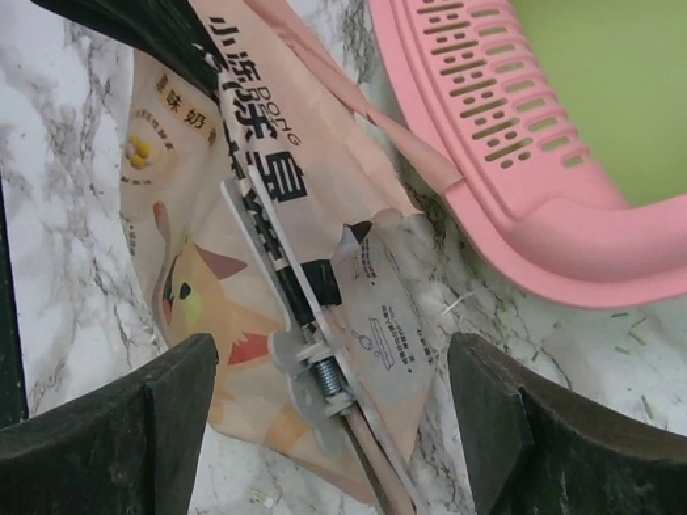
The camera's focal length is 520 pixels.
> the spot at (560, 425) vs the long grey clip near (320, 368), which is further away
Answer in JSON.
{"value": "long grey clip near (320, 368)"}
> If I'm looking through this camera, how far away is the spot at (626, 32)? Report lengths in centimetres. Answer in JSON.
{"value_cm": 35.0}
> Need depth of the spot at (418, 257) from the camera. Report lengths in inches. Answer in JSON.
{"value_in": 13.2}
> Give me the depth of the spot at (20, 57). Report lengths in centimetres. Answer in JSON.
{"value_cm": 44.5}
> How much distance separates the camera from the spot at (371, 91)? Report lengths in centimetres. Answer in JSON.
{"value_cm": 37.6}
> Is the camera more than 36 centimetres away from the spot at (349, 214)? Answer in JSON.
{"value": false}
